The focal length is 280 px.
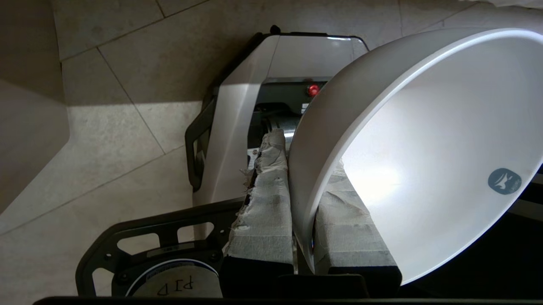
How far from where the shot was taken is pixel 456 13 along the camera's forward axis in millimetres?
1021

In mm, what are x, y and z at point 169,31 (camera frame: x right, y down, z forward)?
(-267, -329, 719)

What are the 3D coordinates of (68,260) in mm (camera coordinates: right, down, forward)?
(-635, 327, 852)

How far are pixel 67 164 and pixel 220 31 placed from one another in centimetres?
55.6

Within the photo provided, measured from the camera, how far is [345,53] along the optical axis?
25.50 inches

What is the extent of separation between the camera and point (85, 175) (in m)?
0.775

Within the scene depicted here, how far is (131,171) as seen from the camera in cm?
81.5

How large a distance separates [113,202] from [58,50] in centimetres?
43.6

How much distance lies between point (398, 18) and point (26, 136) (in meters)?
1.072

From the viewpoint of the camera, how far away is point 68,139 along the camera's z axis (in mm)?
680

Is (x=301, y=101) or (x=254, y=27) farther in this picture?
(x=254, y=27)

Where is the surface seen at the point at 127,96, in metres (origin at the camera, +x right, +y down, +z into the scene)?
(-0.387, -0.160, 0.738)

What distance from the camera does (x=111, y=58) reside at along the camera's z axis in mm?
694

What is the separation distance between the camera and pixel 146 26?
698mm

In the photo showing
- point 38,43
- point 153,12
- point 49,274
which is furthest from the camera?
point 49,274

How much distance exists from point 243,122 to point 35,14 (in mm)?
445

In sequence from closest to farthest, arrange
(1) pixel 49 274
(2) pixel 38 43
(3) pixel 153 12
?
(2) pixel 38 43 → (3) pixel 153 12 → (1) pixel 49 274

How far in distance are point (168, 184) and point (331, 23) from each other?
724 millimetres

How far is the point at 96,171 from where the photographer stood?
0.782 m

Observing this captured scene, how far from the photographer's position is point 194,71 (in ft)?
2.547

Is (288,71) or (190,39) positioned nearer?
(288,71)

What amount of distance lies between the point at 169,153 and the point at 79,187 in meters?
0.263
